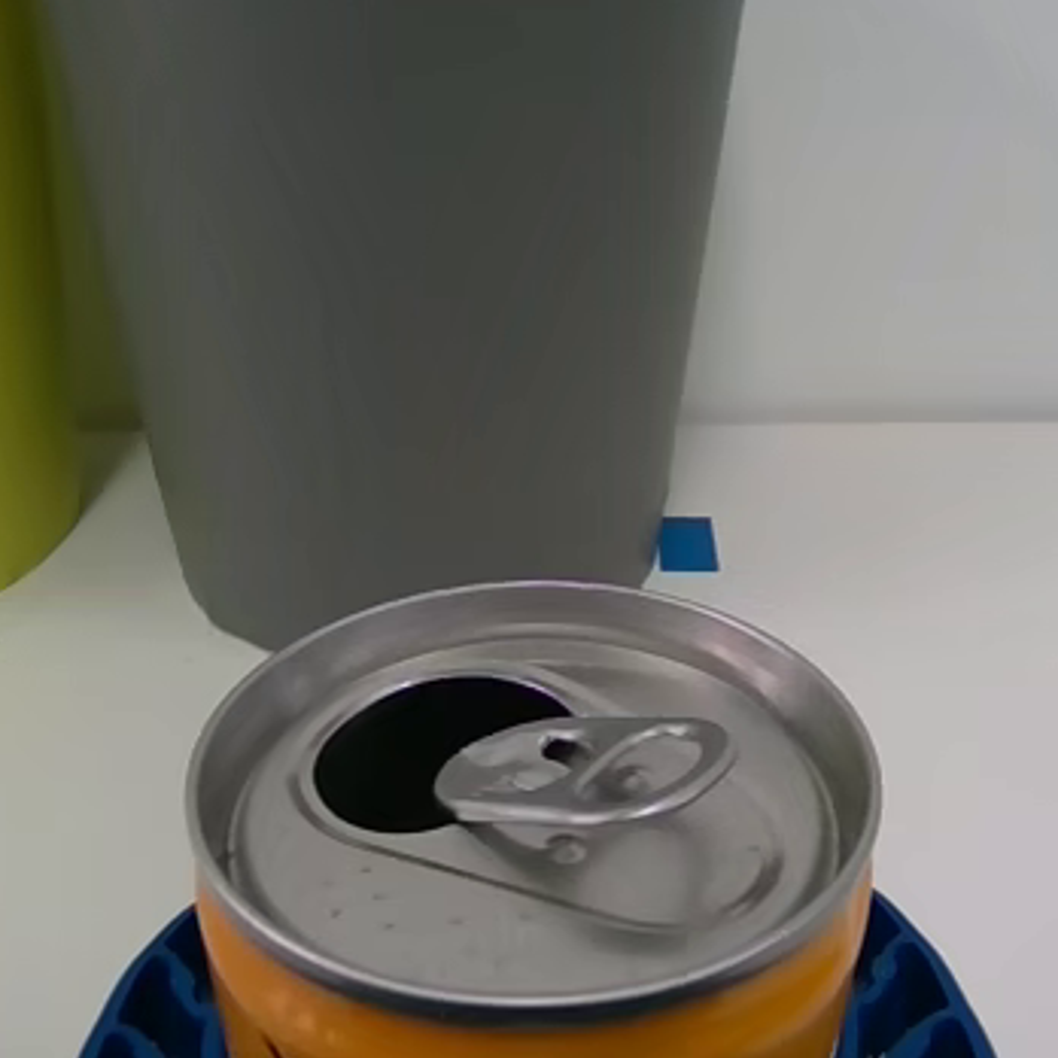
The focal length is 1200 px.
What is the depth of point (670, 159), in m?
0.299
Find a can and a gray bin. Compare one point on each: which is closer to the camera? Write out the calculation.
Can: at (649, 1029), depth ≈ 8.1 cm
Gray bin: at (396, 117), depth ≈ 25.9 cm
Depths: 8.1 < 25.9
Closer to the camera: can
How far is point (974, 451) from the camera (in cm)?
46.7
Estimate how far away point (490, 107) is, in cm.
26.3
